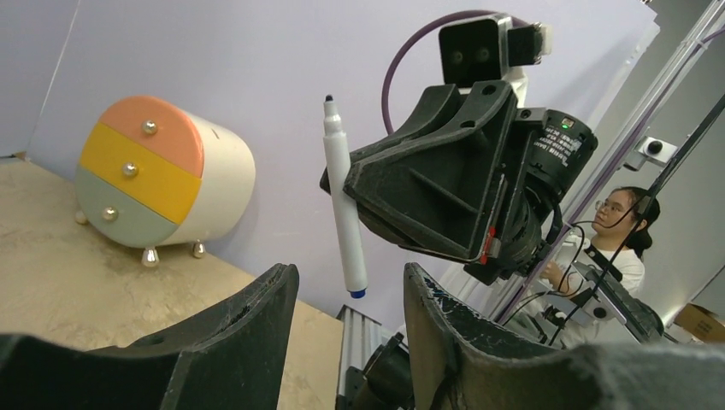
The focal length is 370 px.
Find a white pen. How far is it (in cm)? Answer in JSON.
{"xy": [336, 137], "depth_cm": 13.3}
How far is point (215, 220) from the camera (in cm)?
65.5
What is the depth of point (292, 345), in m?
0.641
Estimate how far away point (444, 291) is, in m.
0.109
